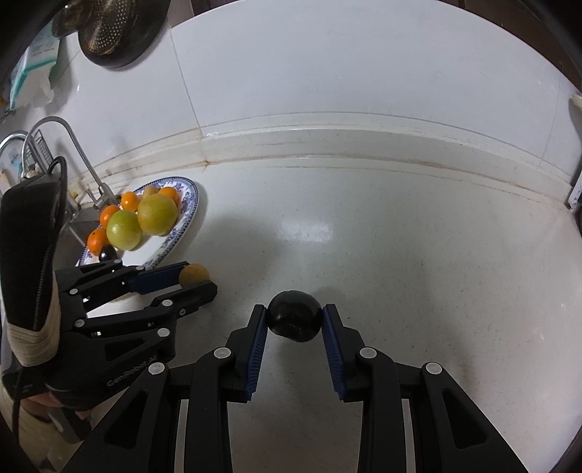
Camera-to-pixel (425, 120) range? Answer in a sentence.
Along the camera's viewing axis, pixel (425, 120) is 223 mm out.
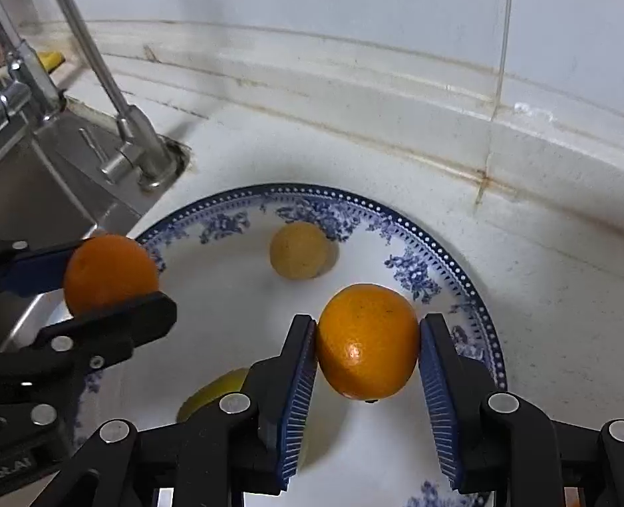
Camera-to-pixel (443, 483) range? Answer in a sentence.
Along the camera's viewing axis, pixel (443, 483) is 132 mm out.
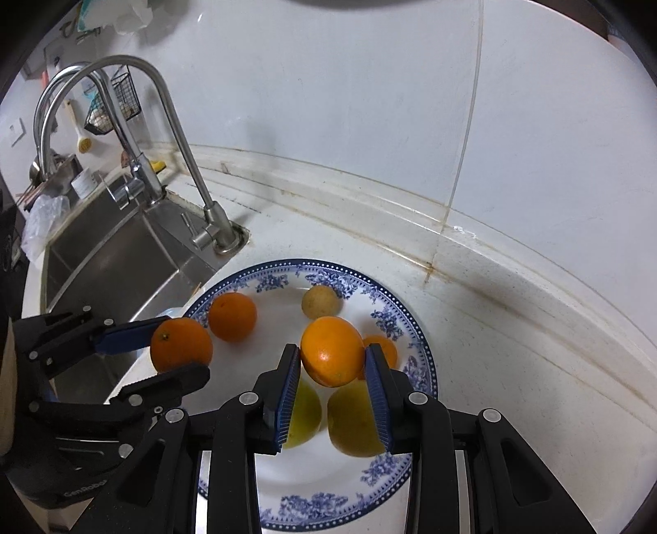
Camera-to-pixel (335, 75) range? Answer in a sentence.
Along the camera's viewing axis, pixel (335, 75) is 152 mm out.
